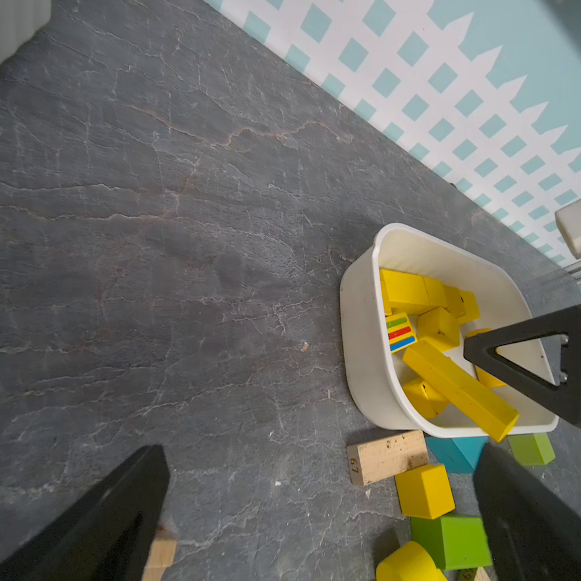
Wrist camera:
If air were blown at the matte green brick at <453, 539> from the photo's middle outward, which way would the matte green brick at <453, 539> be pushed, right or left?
right
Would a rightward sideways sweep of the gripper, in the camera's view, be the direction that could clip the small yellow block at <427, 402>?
yes
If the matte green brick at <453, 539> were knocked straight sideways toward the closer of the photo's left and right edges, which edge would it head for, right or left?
right
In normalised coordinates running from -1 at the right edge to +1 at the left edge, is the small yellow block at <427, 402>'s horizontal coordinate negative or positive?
negative
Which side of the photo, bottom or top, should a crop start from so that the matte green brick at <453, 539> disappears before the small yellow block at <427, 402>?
bottom
